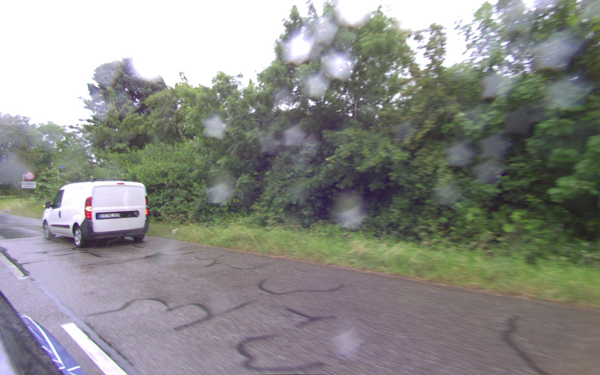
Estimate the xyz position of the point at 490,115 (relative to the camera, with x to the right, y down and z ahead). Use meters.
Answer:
(4.11, -1.45, 6.56)

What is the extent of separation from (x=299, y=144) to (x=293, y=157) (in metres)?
0.61

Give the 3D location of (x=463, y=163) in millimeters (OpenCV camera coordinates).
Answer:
(4050, -538, 7520)

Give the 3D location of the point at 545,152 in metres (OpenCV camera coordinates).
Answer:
(5.92, -0.78, 7.38)

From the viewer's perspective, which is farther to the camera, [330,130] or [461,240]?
[330,130]

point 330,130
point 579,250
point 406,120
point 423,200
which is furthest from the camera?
point 330,130

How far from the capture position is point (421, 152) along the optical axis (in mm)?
7433

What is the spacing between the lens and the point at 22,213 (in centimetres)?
2122

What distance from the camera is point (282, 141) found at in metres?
11.8

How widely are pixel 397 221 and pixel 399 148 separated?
1973 mm

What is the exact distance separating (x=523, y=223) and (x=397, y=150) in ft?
9.34

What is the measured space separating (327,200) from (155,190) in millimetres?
6970

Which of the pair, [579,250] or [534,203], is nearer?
[579,250]

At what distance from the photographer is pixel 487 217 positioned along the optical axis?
6.50 meters

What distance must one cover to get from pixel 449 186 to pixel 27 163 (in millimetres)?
56117

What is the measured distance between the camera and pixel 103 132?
2006 cm

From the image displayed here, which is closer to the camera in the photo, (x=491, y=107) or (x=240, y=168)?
(x=491, y=107)

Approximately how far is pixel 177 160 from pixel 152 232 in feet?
12.8

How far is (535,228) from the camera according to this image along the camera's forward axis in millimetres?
6514

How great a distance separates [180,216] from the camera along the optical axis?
11.2m

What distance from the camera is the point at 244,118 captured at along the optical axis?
973cm

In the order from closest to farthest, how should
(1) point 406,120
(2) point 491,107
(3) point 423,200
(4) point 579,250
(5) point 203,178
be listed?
(4) point 579,250 → (2) point 491,107 → (3) point 423,200 → (1) point 406,120 → (5) point 203,178

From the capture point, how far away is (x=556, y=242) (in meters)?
5.96
